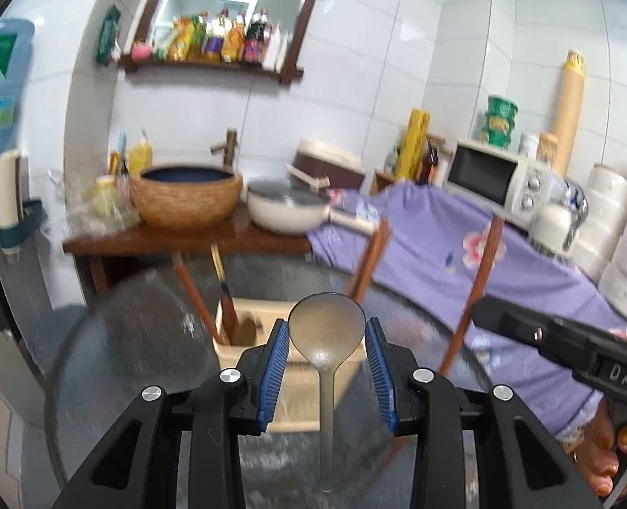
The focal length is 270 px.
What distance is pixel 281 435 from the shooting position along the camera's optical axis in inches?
11.30

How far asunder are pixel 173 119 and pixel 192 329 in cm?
89.1

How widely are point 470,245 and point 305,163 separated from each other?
26.63 inches

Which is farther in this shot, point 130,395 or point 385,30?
point 385,30

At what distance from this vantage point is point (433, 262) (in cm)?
82.9

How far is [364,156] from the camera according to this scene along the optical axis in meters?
1.290

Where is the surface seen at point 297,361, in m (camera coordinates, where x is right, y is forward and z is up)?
(-0.015, 0.231, -0.096)

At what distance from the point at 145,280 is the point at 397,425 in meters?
0.596

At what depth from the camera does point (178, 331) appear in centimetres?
41.2

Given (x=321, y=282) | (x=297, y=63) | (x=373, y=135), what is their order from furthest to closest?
(x=373, y=135) > (x=297, y=63) > (x=321, y=282)

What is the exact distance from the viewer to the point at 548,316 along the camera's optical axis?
0.093m

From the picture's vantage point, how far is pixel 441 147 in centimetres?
106.3

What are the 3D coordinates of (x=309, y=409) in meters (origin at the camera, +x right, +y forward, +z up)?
(-0.007, 0.282, -0.183)

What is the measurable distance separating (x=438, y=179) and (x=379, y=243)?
0.990 metres

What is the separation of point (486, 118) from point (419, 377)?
123.5cm

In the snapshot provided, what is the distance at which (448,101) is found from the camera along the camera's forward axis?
3.506 feet

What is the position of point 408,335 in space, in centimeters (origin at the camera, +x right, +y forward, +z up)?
(19.4, 51.6, -16.8)

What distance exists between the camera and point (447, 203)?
37.29 inches

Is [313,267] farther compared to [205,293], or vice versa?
[313,267]

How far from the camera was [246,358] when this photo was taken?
9.4 centimetres

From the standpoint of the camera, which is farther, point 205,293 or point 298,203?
point 298,203

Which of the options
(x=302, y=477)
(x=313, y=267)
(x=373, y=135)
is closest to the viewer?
(x=302, y=477)

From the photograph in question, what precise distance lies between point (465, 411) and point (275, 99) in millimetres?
1198
